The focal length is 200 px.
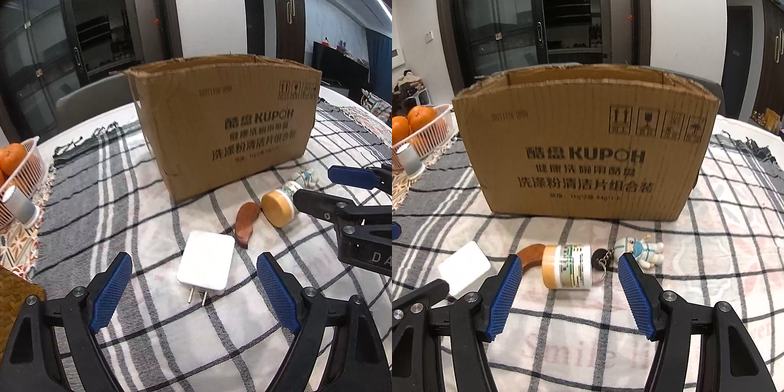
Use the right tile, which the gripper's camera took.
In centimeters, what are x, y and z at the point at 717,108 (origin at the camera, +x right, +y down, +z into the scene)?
(10.7, -7.2, 12.6)

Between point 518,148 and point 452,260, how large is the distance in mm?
133

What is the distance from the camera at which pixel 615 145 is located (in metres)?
0.159

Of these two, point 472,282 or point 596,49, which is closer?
point 472,282

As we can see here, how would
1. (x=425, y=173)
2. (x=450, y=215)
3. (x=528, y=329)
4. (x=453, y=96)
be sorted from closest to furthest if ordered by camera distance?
(x=528, y=329)
(x=450, y=215)
(x=425, y=173)
(x=453, y=96)

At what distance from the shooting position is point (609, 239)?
0.213 m

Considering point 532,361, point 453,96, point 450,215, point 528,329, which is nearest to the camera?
point 532,361

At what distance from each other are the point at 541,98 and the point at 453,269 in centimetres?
17.7

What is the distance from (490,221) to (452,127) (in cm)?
40.2

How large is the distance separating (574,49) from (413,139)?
3.146 metres

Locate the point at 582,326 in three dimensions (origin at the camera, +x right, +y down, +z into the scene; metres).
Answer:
(-0.002, 0.113, 0.146)

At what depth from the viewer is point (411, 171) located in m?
0.292

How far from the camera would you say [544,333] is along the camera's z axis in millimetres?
140

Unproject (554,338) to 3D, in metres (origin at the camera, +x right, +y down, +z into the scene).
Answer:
(-0.026, 0.121, 0.137)

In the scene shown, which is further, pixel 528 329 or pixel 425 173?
pixel 425 173

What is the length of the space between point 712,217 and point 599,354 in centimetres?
21.8

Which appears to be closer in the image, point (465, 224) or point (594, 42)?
point (465, 224)

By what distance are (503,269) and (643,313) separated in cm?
7.4

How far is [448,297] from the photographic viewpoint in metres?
0.151

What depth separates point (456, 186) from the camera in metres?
0.276

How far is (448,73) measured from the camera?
113.1 cm

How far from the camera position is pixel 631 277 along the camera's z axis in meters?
0.095

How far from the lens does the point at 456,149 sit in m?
0.369
